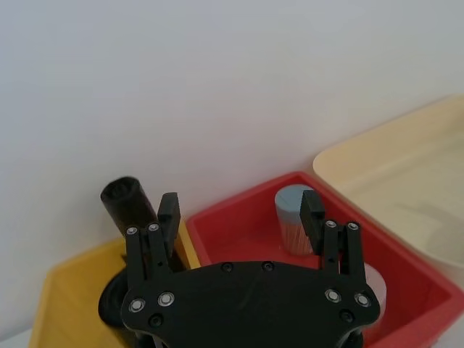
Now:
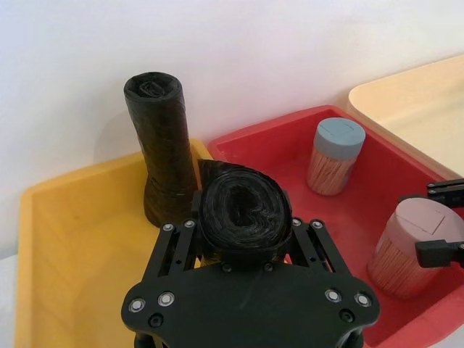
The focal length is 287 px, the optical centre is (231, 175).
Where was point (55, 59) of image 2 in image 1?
[57, 179]
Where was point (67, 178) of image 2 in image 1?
[77, 258]
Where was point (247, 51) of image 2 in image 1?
[205, 144]
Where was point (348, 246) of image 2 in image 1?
hidden
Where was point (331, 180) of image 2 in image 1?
[298, 243]
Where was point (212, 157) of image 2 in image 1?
[187, 232]
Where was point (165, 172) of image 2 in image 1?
hidden
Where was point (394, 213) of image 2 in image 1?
hidden
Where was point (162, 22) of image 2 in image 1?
[130, 140]
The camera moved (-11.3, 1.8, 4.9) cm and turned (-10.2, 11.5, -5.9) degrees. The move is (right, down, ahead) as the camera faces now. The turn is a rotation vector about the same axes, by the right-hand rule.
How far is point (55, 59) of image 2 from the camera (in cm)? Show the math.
Match in image 1: (57, 179)
Lens distortion: small
Corrected for the turn = (57, 179) rotated by (10.2, -11.5, 5.9) degrees = (-36, 99)
Shift in x = -36 - 55 = -91 px
Pixels from centre = -36 - 231 = -267 px
Depth = (focal length * move right - pixels from centre * move ahead) / shift = (287 * (-11.3) - (-267) * 4.9) / (-91) = (-3243.1 - (-1308.3)) / (-91) = -1934.8 / (-91) = 21.3 cm
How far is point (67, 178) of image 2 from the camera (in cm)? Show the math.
Match in image 1: (77, 258)
Lens distortion: small
Corrected for the turn = (77, 258) rotated by (10.2, -11.5, 5.9) degrees = (-7, 192)
Shift in x = -7 - 67 = -74 px
Pixels from centre = -7 - 231 = -238 px
Depth = (focal length * move right - pixels from centre * move ahead) / shift = (287 * (-11.3) - (-238) * 4.9) / (-74) = (-3243.1 - (-1166.2)) / (-74) = -2076.9 / (-74) = 28.1 cm
